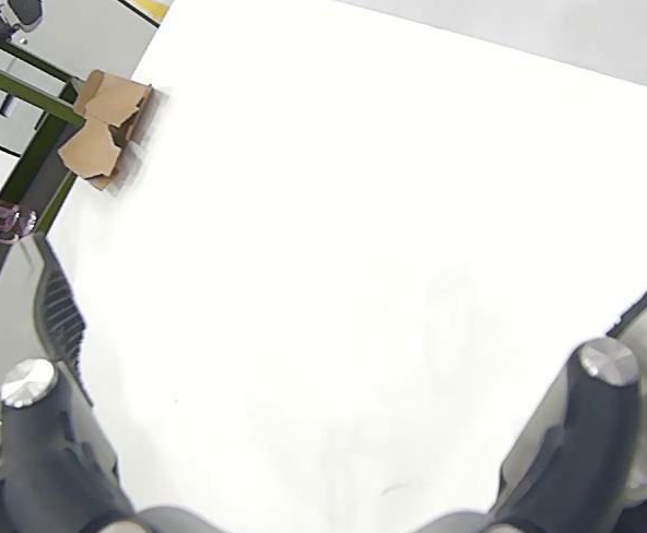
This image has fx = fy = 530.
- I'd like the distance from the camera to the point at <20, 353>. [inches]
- Roughly 3.7 inches.
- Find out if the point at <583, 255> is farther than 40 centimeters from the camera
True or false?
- false
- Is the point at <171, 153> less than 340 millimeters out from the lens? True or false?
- false
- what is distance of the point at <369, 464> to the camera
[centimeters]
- The point at <369, 464> sits about 36.7 centimeters away.
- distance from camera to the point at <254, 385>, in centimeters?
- I'd estimate 45.3 centimeters.
